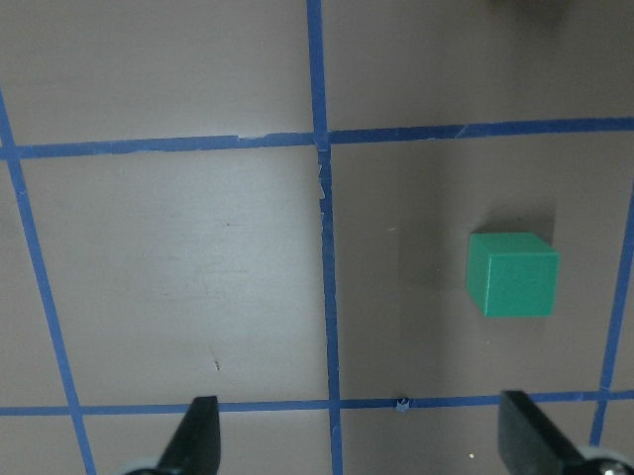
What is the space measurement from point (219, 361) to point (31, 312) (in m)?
0.167

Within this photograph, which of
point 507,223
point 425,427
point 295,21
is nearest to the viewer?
point 295,21

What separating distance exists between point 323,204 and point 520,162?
0.153 m

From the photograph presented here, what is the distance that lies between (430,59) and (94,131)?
25.3cm

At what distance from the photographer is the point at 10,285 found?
0.388 metres

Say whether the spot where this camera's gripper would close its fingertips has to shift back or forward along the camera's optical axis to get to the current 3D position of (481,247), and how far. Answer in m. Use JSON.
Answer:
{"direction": "forward", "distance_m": 0.179}

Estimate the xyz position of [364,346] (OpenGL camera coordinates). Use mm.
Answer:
(39, -94, -400)

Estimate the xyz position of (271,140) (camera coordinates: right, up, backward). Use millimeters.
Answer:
(-36, 75, -346)

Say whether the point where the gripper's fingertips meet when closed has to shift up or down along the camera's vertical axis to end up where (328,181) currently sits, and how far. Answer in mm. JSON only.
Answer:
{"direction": "up", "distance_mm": 102}

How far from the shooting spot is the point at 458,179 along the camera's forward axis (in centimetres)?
35.2

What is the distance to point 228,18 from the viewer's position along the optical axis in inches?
12.59

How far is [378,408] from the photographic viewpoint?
16.53 inches

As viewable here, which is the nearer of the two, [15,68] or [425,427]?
[15,68]

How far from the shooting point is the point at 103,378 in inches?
16.38

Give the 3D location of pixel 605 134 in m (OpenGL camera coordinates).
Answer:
(0.212, 0.078, -0.339)

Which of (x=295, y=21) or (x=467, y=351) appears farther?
(x=467, y=351)

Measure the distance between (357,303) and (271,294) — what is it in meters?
0.072

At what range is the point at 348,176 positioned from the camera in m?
0.354

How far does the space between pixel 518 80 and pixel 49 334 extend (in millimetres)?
435

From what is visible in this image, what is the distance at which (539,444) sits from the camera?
0.384 feet

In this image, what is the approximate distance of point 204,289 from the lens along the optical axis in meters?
0.386

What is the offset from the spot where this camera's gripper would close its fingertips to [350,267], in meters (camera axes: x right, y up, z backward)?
(0.013, 0.034, -0.217)

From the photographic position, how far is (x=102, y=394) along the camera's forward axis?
1.382 feet

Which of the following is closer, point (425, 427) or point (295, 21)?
point (295, 21)

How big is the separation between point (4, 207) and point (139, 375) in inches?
7.09

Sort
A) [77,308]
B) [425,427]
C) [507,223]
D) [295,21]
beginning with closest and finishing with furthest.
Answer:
[295,21] → [507,223] → [77,308] → [425,427]

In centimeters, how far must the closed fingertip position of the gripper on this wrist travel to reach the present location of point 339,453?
31.3
